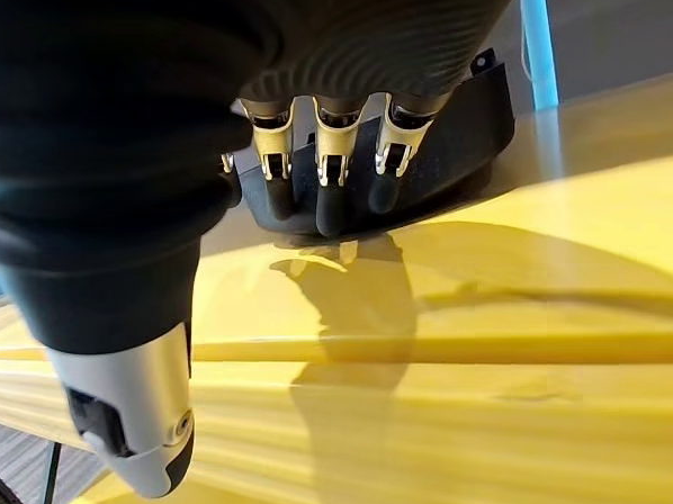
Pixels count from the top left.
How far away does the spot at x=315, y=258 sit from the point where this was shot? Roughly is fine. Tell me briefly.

In this image, the depth of the spot at x=315, y=258 is roughly 7 inches.

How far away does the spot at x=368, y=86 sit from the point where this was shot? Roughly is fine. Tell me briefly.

In this image, the depth of the spot at x=368, y=86 is roughly 4 inches.

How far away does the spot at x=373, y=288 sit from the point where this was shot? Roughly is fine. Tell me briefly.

In this image, the depth of the spot at x=373, y=288 is roughly 5 inches.

